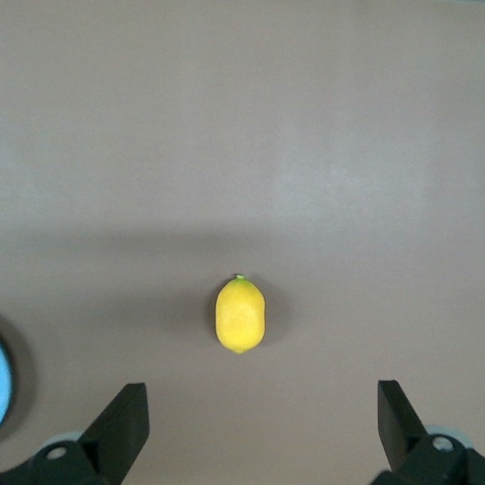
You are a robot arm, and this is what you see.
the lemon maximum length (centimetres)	9.1
